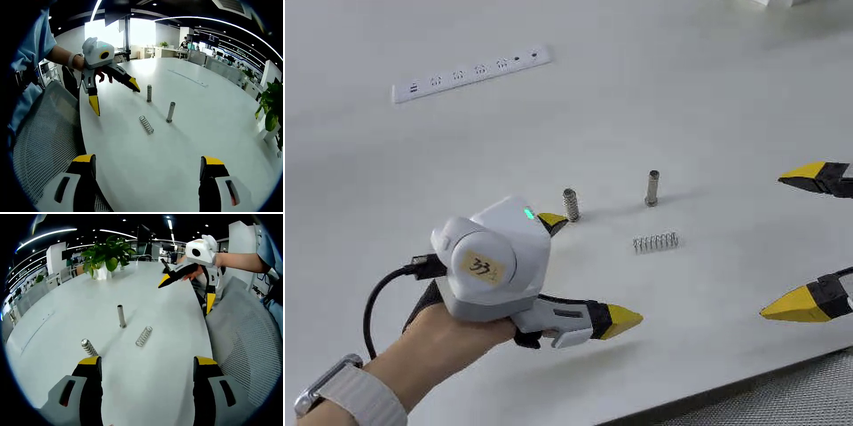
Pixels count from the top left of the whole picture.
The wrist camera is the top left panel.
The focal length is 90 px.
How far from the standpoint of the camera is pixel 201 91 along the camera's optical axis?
384mm

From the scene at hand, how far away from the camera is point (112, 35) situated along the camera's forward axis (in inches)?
111.79

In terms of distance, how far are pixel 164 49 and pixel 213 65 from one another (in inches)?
127.73

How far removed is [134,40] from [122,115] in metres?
4.888

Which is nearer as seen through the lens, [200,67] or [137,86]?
[137,86]

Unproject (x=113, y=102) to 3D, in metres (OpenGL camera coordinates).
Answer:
(-0.112, 0.038, -0.314)

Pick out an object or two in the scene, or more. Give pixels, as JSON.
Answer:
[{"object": "mesh chair", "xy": [44, 145]}]

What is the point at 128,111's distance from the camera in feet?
0.919

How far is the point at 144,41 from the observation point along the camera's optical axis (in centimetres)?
372.9

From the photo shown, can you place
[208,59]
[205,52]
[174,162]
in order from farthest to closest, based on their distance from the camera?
1. [205,52]
2. [208,59]
3. [174,162]

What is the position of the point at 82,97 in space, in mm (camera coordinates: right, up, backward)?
(-280, 68, -346)

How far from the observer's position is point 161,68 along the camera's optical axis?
2.074ft

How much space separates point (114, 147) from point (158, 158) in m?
0.098

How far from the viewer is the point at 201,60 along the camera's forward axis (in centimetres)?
183.8

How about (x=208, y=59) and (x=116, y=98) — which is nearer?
(x=116, y=98)

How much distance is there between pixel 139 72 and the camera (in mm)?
540

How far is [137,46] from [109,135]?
4970 mm

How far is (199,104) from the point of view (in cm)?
30.7
